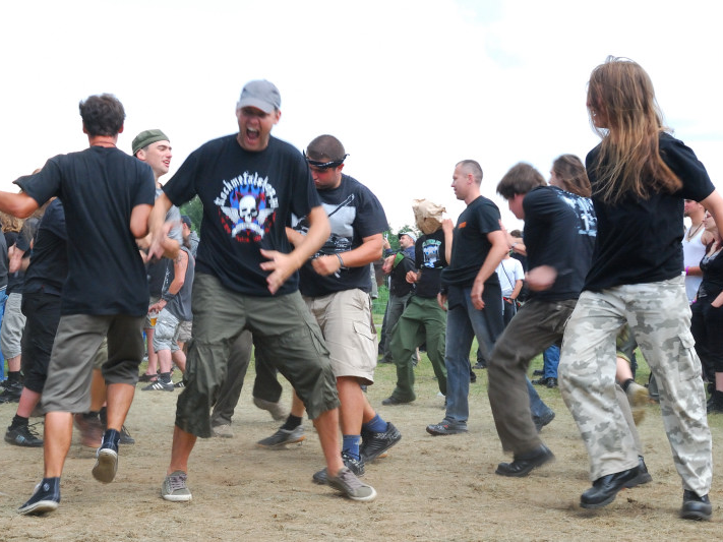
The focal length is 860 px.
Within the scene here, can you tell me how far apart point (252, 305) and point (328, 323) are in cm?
113

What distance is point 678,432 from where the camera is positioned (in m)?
4.41

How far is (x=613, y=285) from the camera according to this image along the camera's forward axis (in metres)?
4.48

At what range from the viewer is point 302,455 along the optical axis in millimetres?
6281

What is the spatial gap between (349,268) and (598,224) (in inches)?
70.4

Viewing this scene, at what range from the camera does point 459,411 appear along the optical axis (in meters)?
7.43

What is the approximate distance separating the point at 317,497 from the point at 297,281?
1212 mm

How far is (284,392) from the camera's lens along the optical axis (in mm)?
10459

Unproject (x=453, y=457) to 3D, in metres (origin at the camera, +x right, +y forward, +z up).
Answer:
(0.66, 6.29, -1.35)

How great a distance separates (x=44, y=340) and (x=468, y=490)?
326cm

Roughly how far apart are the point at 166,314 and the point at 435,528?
7.16 metres

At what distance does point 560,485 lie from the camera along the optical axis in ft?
17.4

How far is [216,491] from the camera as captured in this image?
16.1 ft

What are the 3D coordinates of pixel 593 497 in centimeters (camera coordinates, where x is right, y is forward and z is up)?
(117, 438, -115)

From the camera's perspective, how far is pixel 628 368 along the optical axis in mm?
5657

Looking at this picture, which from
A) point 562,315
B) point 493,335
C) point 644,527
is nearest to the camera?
point 644,527

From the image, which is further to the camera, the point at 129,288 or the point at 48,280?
the point at 48,280

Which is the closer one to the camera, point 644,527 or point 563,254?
point 644,527

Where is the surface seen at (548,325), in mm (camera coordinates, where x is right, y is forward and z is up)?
(1223, 5659, -359)

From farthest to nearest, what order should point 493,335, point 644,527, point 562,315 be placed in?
point 493,335 → point 562,315 → point 644,527

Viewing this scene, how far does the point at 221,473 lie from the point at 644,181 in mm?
3110

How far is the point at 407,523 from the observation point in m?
4.21

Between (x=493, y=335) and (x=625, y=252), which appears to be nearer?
(x=625, y=252)
